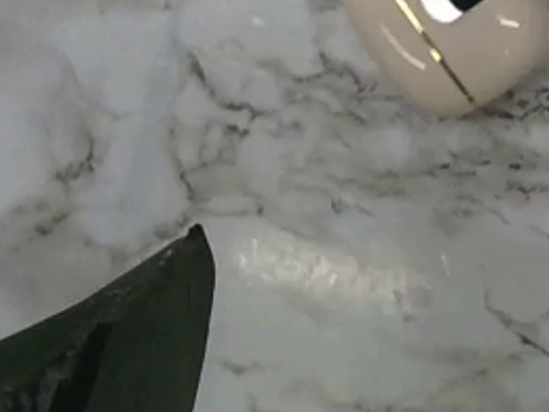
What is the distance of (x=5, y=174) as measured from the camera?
10.80 inches

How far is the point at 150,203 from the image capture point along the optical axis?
25.9 cm

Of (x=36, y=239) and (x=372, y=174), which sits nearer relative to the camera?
(x=372, y=174)

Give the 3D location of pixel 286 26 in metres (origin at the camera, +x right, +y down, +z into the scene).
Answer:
(0.003, -0.051, 0.235)

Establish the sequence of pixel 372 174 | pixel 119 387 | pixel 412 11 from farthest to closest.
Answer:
1. pixel 372 174
2. pixel 412 11
3. pixel 119 387

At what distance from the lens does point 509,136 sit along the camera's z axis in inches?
8.62

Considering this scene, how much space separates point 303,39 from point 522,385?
11.6 cm

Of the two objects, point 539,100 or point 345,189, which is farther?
point 345,189

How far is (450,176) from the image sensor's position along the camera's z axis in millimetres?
227

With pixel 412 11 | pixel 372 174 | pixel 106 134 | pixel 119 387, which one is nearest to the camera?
pixel 119 387

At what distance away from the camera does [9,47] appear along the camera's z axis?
0.266 m

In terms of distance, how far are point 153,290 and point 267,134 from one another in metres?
0.124

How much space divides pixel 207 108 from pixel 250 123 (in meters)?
0.014

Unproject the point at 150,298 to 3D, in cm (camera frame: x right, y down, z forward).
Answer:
(-1.7, 1.3, 12.2)

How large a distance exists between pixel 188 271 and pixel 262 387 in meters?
0.126

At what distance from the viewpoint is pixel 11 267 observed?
0.916 ft

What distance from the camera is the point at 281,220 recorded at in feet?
0.806

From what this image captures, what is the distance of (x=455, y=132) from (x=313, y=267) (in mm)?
57

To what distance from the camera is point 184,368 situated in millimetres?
138

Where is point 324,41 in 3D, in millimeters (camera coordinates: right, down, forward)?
(14, -46, 232)

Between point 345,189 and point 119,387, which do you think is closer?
point 119,387

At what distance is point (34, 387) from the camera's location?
9.1 centimetres

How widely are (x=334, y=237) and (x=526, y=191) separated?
0.057 m
